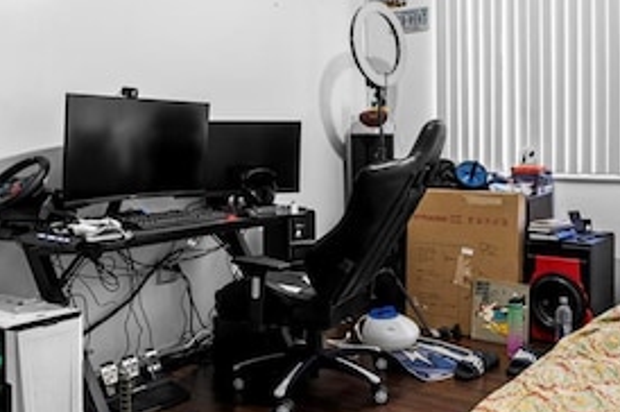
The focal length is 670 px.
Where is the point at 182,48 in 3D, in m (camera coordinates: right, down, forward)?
(-0.62, -0.80, 3.47)

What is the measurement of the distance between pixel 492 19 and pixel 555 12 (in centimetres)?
41

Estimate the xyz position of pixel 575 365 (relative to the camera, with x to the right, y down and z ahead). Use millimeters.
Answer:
(944, 563, 2308)

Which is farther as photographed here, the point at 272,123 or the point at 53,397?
the point at 272,123

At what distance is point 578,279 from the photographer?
3.36m

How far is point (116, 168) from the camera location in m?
2.89

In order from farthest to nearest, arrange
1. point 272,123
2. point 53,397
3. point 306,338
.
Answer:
point 272,123 > point 306,338 > point 53,397

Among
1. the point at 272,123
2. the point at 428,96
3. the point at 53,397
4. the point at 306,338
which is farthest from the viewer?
the point at 428,96

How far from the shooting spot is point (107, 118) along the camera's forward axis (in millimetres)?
2834

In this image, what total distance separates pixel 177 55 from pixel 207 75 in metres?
0.20

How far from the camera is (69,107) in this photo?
2691 mm

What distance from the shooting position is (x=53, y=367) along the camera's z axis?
244cm

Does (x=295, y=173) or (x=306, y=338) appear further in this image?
(x=295, y=173)

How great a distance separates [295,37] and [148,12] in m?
1.04

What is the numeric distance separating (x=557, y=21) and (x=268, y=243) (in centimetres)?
211

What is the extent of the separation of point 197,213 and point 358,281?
84 centimetres

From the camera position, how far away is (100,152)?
9.29ft

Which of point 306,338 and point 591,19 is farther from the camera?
point 591,19

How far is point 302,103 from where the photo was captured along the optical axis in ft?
13.7

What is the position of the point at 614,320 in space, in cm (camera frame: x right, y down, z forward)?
(127, 48, 268)

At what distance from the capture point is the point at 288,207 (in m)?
3.46

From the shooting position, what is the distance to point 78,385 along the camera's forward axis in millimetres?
2502

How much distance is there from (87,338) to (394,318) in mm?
1377
